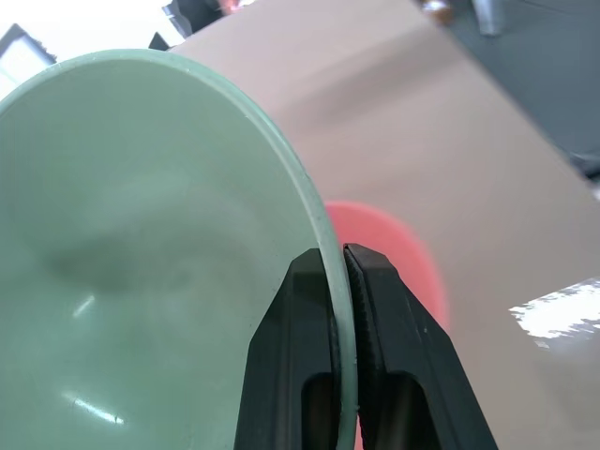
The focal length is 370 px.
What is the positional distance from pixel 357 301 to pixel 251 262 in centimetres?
5.3

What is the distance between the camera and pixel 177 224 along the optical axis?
0.412 ft

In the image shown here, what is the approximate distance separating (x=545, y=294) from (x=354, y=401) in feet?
0.64

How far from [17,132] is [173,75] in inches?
2.48

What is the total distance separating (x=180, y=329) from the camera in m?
0.13

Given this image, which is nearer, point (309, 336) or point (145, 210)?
point (309, 336)

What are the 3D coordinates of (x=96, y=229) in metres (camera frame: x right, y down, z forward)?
(-0.075, 0.001, 0.133)

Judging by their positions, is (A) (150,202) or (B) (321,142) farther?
(B) (321,142)

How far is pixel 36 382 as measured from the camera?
0.442 feet

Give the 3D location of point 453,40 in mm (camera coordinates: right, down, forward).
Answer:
(149, -181, 354)

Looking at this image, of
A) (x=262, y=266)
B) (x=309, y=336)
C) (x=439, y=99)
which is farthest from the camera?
(x=439, y=99)

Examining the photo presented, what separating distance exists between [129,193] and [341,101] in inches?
11.41

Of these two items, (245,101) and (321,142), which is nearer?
(245,101)

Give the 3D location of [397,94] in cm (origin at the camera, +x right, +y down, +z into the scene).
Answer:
(9.1, -12.6, 34.7)

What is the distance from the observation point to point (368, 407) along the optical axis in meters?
0.06

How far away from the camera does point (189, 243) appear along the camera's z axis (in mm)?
127

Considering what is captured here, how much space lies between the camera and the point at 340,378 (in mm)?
63

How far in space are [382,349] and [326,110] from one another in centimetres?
34.4

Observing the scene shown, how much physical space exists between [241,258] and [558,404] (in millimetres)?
179

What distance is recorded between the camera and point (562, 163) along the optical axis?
0.810 feet

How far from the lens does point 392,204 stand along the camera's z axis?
279mm

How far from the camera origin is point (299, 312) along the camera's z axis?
0.07 meters

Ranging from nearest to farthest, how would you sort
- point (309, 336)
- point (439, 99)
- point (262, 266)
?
point (309, 336)
point (262, 266)
point (439, 99)
